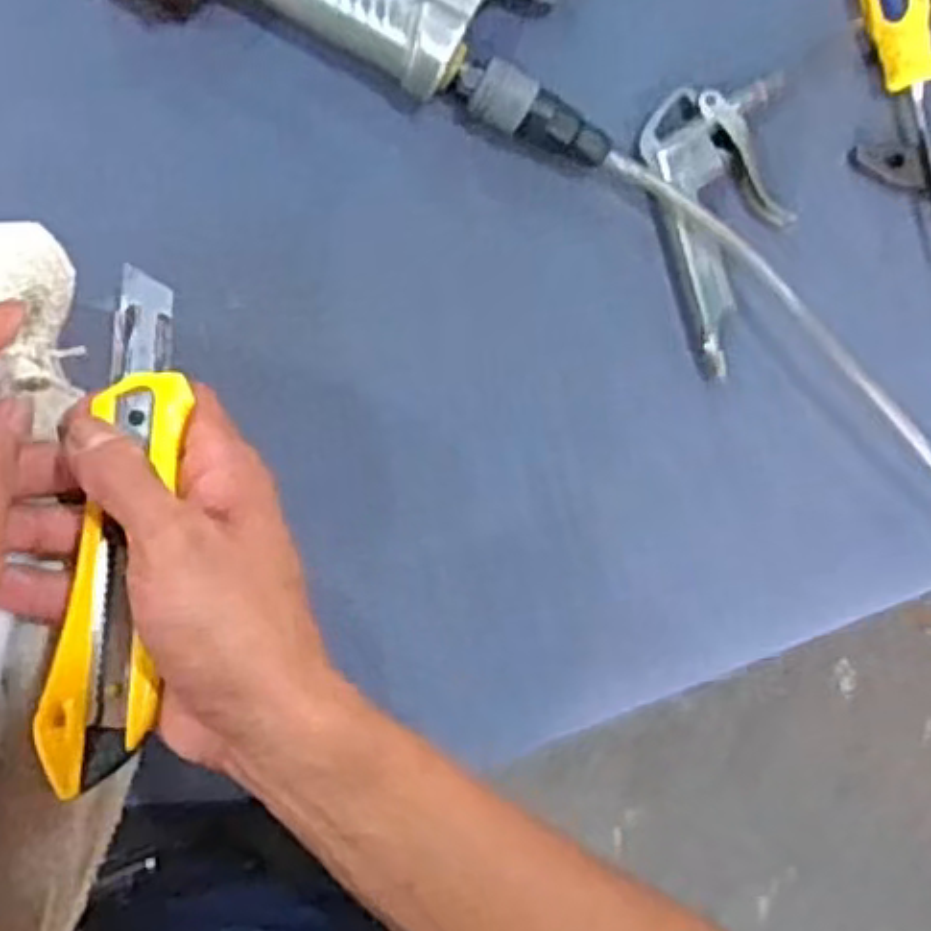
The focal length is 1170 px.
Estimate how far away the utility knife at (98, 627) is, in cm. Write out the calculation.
Opposite edges: (168, 286), (77, 799)
True size parallel to the image plane ≈ 17.2 cm
Apparent size = sqrt((168 - 77)^2 + (799 - 286)^2) = 521 px
Distance = focal length * true size / apparent size = 1170 * 17.2 / 521 = 38.6 cm
